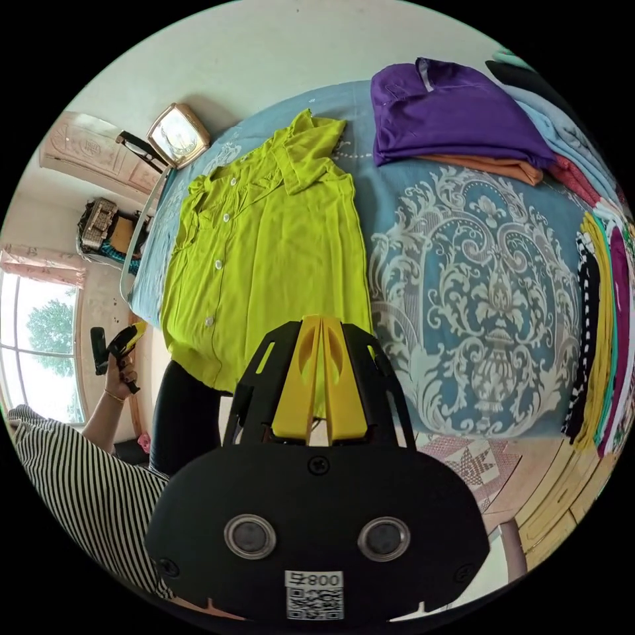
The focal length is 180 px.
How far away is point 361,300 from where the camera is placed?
0.936 ft

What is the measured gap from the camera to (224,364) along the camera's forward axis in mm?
397

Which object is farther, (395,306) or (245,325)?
(245,325)

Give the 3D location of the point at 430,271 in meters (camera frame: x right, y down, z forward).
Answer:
(0.173, -0.078, 0.252)

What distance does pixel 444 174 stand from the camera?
0.789 feet

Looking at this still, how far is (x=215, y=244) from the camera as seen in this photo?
18.63 inches

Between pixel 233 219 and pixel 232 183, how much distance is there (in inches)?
6.81

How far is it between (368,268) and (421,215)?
139mm

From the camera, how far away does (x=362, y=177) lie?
0.313 meters

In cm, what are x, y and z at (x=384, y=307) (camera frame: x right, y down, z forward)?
(10.0, -2.2, 27.6)

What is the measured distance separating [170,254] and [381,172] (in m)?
0.846

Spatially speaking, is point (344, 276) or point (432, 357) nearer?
point (432, 357)

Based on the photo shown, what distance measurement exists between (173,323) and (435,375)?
73.3 centimetres

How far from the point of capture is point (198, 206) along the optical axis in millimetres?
528

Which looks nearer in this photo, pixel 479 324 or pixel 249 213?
pixel 479 324

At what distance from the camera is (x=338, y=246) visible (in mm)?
314

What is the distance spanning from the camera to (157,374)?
6.020ft

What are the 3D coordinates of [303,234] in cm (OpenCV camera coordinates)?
(-3.4, -17.6, 34.9)

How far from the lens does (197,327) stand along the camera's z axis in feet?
1.478

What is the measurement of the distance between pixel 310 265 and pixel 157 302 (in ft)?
2.480

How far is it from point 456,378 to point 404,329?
0.109 meters
